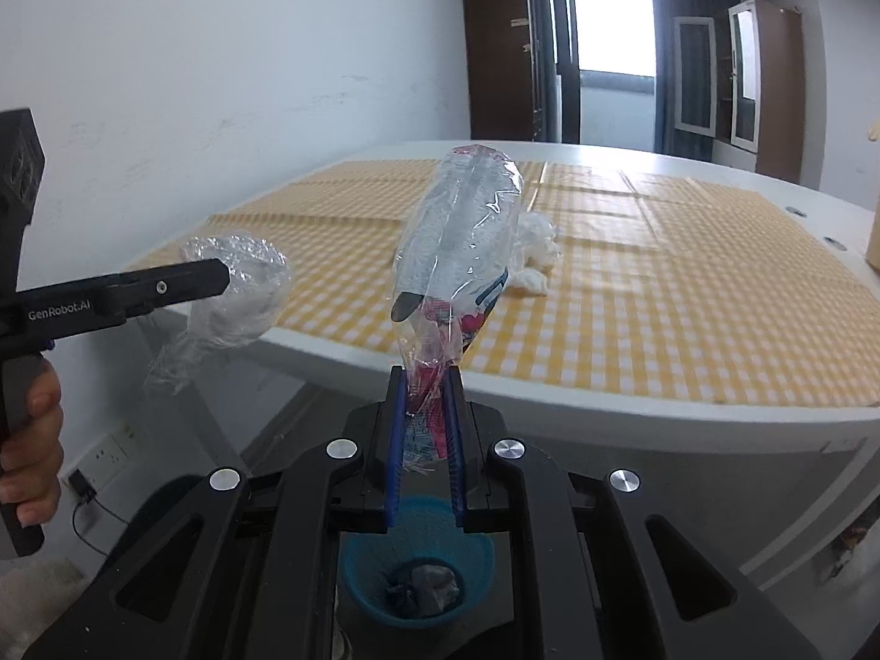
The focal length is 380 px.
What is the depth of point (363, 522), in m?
0.065
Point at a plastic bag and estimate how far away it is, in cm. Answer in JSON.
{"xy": [454, 246], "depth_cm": 13.6}
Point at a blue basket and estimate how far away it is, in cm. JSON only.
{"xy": [423, 534], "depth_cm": 67.8}
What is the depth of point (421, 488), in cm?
89.0
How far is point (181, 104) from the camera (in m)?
0.633
